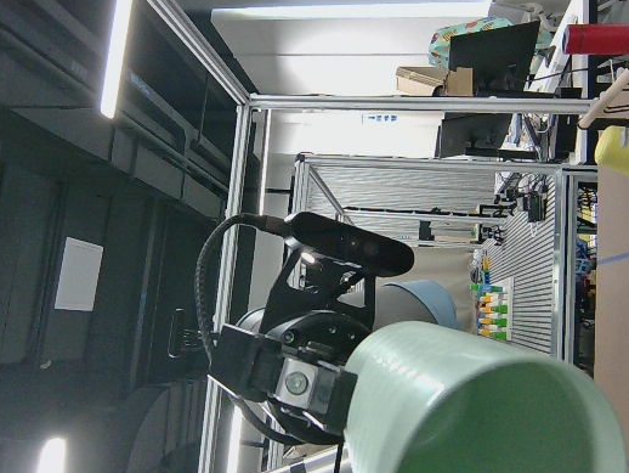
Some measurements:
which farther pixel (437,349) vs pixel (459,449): Pixel (459,449)
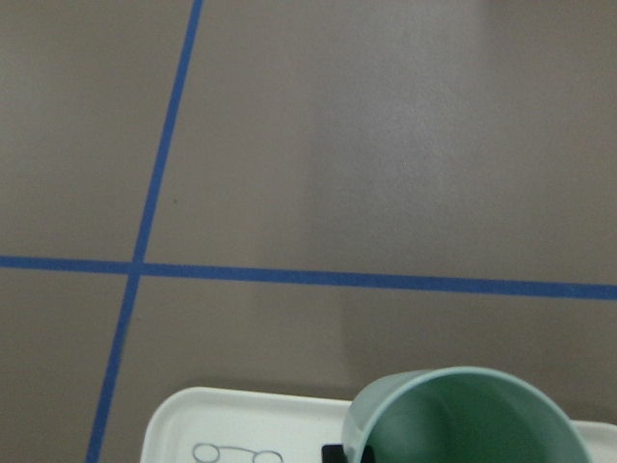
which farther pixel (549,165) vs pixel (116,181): Pixel (116,181)
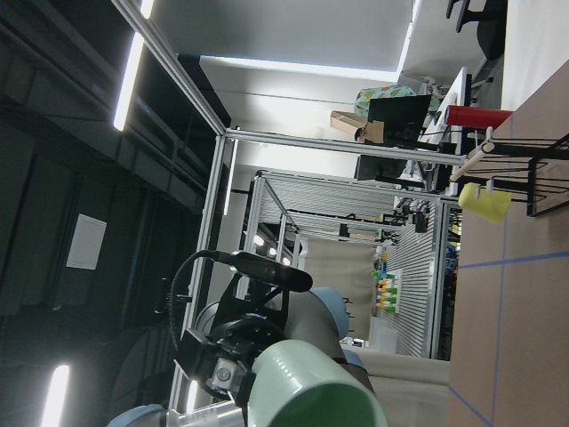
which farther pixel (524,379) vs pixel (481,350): Pixel (481,350)
